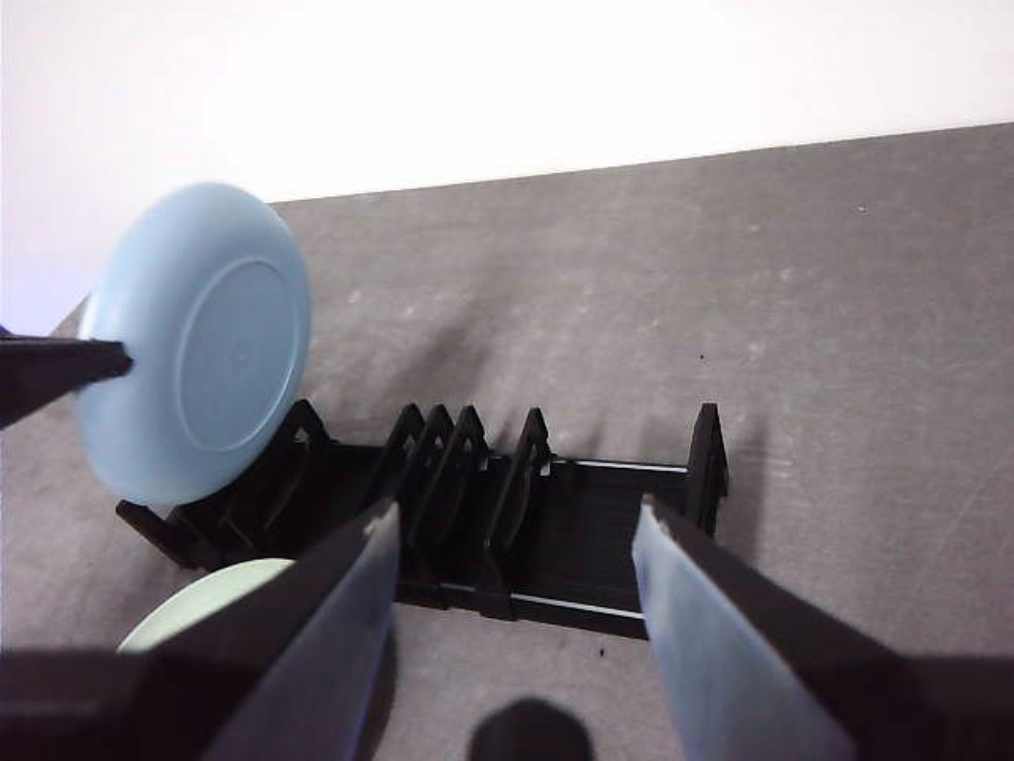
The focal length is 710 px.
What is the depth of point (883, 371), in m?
0.494
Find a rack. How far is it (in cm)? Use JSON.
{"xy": [525, 531], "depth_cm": 46.9}
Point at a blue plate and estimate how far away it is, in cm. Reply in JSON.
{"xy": [200, 360], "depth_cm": 40.0}
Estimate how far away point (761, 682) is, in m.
0.081
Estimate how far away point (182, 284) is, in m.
0.373
